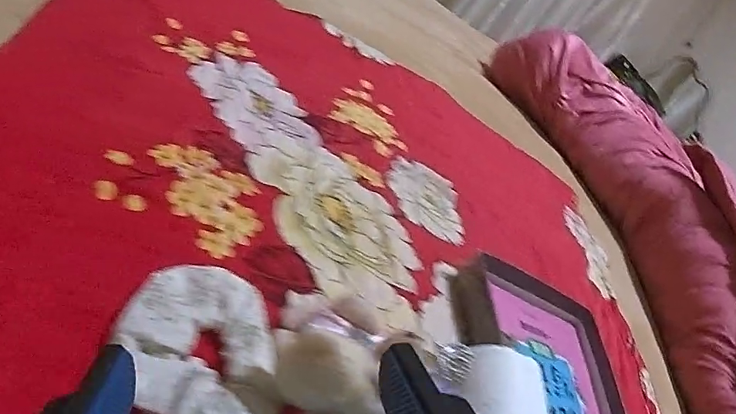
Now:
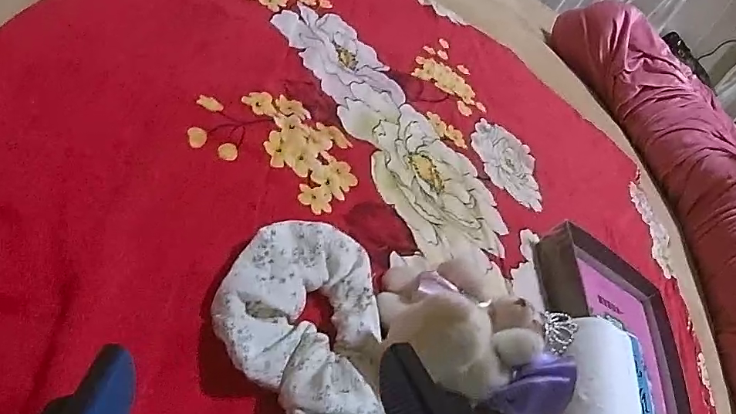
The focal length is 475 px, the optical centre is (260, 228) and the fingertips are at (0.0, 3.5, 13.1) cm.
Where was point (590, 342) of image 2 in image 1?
[489, 369]
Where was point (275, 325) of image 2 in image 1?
[164, 360]
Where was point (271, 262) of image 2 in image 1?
[162, 304]
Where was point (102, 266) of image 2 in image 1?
[14, 306]
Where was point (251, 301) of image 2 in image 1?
[142, 339]
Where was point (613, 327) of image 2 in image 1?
[523, 353]
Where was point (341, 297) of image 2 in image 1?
[229, 335]
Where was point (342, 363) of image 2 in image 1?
[225, 394]
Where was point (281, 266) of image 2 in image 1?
[172, 308]
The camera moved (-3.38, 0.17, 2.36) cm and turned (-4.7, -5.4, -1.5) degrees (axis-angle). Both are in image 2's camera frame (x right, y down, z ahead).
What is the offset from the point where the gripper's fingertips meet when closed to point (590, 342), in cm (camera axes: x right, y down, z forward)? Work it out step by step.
Match in image 1: (489, 369)
Lens distortion: too large to triangulate
Estimated depth ≈ 21.8 cm
Right of the camera ≈ 18.9 cm
Down from the camera ≈ 6.5 cm
Offset = (right, down, depth) - fingertips = (18.9, 6.5, 21.8) - (0.0, 3.5, 13.1) = (18.9, 3.0, 8.7) cm
Between the fingers? no
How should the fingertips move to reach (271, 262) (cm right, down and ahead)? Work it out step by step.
Match in image 1: (162, 304)
Lens distortion: small
Without the rotation = (162, 304) rotated by (4.7, 5.4, 1.5) degrees = (207, 262)
Disparity in x = 207 - 271 = -64 px
Pixels from centre = 207 - 260 = -53 px
Depth = (focal length · move right - pixels from centre · move ahead) / disparity = (475 · (-3.38) - (-53) · 2.36) / (-64) = (-1605.5 - (-125.08)) / (-64) = -1480.42 / (-64) = 23.1 cm
Right of the camera = (x - centre x) · depth / focal length = (271 - 260) · 23.1 / 475 = 0.5 cm
Down from the camera = (y - centre y) · depth / focal length = (262 - 228) · 23.1 / 475 = 1.7 cm
Offset = (right, down, depth) - fingertips = (0.5, 1.7, 23.1) - (0.0, 3.5, 13.1) = (0.5, -1.8, 10.0) cm
Between the fingers? no
